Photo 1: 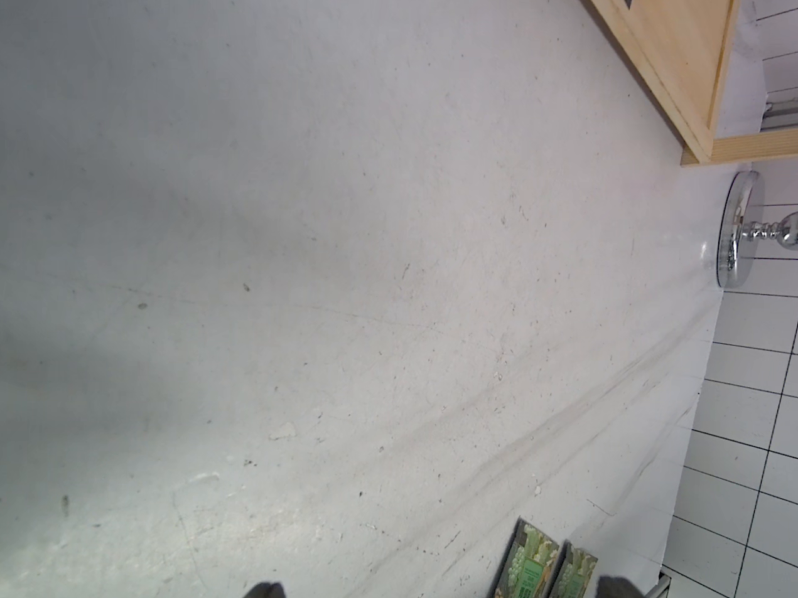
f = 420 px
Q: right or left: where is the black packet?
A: right
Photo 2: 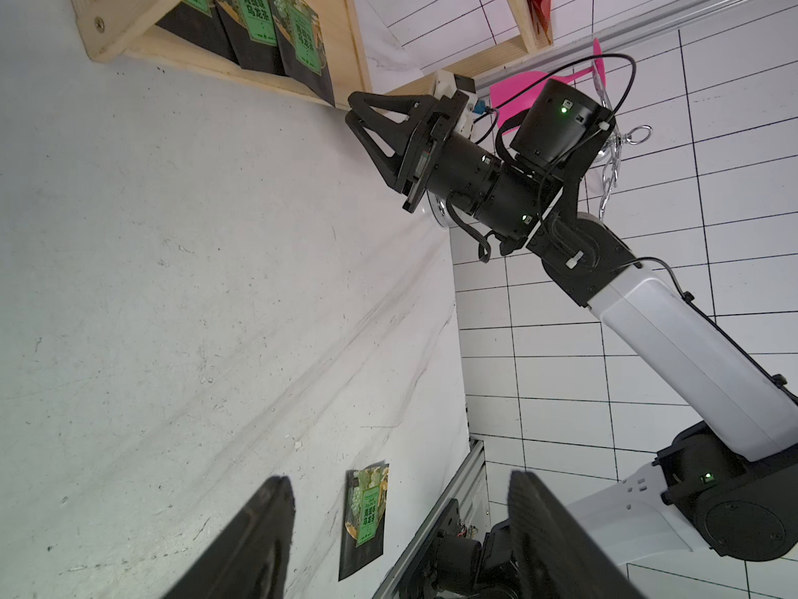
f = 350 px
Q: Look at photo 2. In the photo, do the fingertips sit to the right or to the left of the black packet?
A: right
